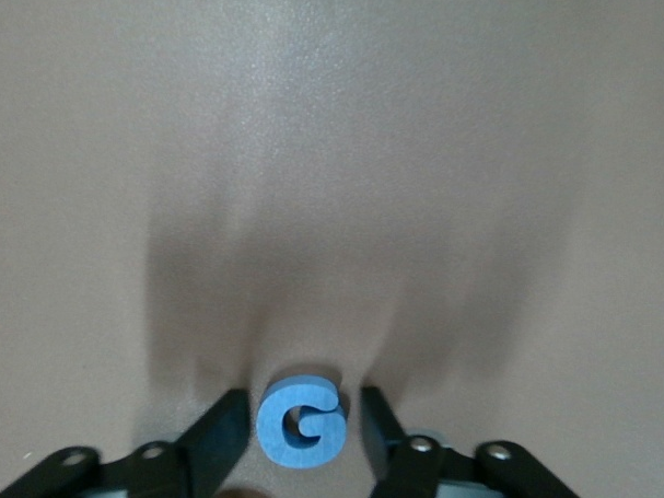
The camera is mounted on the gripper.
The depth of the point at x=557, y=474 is 16 cm.
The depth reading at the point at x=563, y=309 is 15 cm.
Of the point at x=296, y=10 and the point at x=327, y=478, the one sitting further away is the point at x=327, y=478.
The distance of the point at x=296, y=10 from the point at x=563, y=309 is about 14 cm.
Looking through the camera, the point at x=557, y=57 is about 14 cm away.
